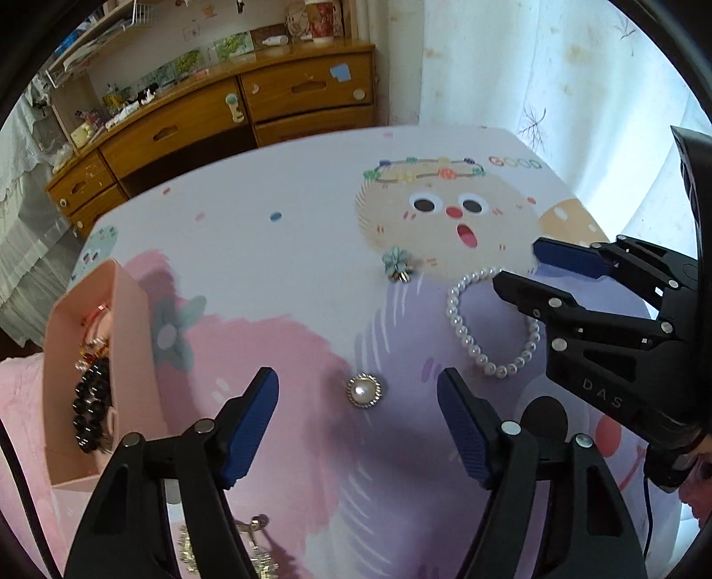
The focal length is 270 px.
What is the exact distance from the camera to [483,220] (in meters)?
0.211

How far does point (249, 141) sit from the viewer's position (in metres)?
0.637

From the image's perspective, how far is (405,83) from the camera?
41.5 cm

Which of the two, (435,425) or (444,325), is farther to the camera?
(444,325)

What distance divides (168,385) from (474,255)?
245 mm

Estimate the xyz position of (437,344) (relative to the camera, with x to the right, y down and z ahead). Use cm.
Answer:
(5.1, 2.6, 16.2)

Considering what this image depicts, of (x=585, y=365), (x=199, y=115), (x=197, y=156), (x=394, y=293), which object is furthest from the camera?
(x=197, y=156)

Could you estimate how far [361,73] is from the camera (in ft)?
1.705

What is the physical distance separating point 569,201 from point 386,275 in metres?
0.246

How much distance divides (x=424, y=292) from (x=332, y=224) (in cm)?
9.4

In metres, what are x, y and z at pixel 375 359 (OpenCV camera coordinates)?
(0.012, 0.034, 0.160)

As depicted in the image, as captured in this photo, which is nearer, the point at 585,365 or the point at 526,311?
the point at 585,365

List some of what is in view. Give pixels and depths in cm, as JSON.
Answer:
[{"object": "pink box", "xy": [129, 321], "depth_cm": 15.0}, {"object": "cartoon-printed worktop", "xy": [285, 250], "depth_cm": 20.6}]

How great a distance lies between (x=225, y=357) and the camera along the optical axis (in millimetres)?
165

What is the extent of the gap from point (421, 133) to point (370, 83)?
0.446 m

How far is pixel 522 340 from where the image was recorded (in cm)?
15.7

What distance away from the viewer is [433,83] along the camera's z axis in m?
0.316

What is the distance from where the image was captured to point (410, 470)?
0.126 meters
